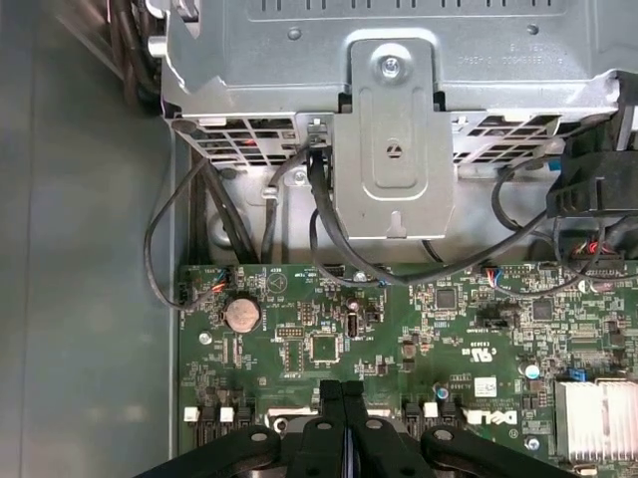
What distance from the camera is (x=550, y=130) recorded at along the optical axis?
0.179 meters

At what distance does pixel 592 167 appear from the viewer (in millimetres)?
170

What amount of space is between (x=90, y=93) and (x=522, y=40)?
0.588ft

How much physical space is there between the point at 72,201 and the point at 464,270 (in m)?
0.205

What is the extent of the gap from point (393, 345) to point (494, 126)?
133 mm

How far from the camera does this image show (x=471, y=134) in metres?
0.195

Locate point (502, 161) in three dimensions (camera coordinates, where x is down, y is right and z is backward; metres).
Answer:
(-0.051, 0.116, -0.246)

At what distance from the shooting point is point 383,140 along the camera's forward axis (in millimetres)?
162

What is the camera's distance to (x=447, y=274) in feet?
0.758

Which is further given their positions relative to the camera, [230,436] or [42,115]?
[42,115]

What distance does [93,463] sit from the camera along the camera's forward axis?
0.156 metres

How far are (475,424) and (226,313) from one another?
15.4 cm

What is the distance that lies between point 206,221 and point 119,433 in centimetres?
13.2

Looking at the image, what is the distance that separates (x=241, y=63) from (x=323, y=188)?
63mm

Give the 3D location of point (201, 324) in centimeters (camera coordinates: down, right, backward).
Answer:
(4.9, -7.0, -24.1)

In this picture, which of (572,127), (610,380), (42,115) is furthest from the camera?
(610,380)

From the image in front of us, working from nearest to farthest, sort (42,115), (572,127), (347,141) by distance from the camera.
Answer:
(42,115)
(347,141)
(572,127)

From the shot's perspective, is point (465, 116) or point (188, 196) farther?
point (188, 196)

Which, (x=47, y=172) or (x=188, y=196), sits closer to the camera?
(x=47, y=172)

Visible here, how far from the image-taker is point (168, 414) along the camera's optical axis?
9.03 inches

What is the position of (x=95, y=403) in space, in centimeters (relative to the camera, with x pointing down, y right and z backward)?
(6.5, -8.9, -15.8)

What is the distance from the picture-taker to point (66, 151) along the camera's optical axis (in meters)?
0.142

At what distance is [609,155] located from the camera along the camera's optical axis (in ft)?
0.546
